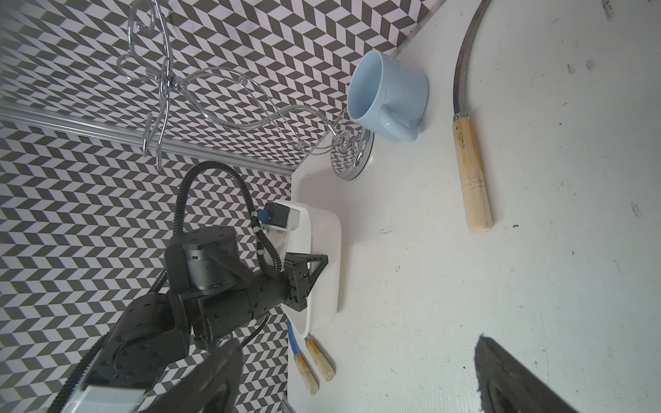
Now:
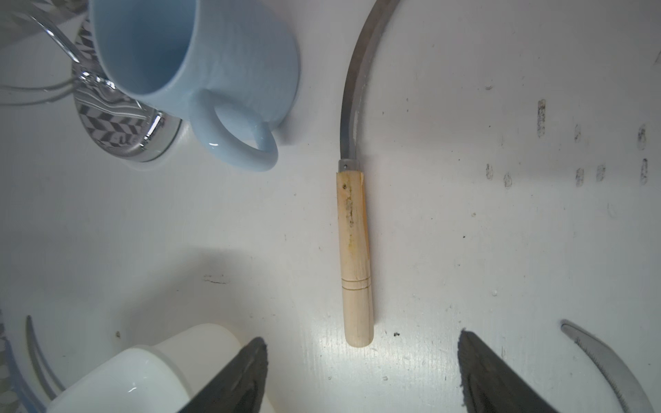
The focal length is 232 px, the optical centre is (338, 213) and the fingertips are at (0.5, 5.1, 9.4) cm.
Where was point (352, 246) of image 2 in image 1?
[465, 160]
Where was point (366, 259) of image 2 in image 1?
[477, 168]
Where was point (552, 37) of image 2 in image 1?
out of view
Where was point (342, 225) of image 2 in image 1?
[458, 151]
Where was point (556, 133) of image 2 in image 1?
out of view
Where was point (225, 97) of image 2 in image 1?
[393, 109]
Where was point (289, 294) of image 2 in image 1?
[429, 222]
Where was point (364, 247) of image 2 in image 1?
[474, 161]
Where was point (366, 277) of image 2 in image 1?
[478, 179]
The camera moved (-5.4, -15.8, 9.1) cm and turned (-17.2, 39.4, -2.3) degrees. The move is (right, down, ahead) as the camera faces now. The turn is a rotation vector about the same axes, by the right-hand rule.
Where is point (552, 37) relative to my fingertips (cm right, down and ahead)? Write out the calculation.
Same point in image 1: out of view, so can't triangulate
Depth by eye ≈ 14.1 cm
Right of the camera ≈ 13.0 cm
Down from the camera ≈ -10.0 cm
From the fingertips = (right, down, depth) - fingertips = (13.0, -10.0, 14.1) - (0.5, 5.1, 9.4) = (12.5, -15.1, 4.7) cm
Between the fingers? no
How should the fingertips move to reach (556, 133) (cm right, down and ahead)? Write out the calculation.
Same point in image 1: out of view, so can't triangulate
Depth by eye ≈ 14.4 cm
Right of the camera ≈ 13.5 cm
Down from the camera ≈ -4.7 cm
From the fingertips = (right, down, depth) - fingertips = (13.5, -4.7, 14.4) - (0.5, 5.1, 9.4) = (13.0, -9.8, 5.0) cm
Between the fingers? no
